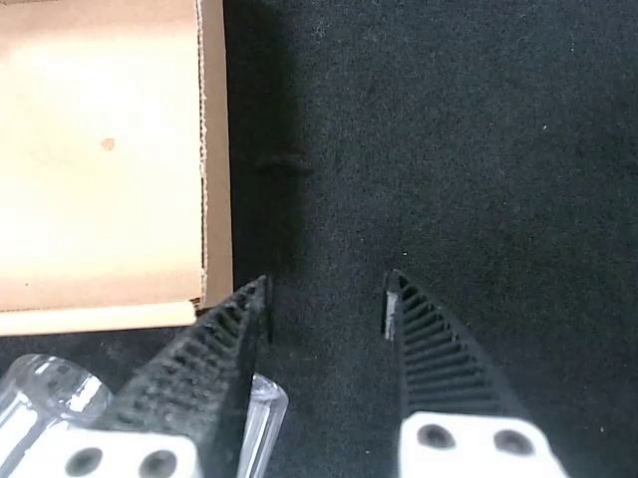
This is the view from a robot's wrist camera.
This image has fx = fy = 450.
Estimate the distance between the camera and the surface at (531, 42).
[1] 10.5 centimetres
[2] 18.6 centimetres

[2] 18.6 centimetres

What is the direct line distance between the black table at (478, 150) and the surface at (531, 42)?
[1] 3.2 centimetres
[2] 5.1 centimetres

[2] 5.1 centimetres

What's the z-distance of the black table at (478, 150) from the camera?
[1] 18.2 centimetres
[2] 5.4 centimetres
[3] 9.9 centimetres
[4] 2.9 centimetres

[1] 18.2 centimetres

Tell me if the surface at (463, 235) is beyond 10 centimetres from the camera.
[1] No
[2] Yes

[2] Yes

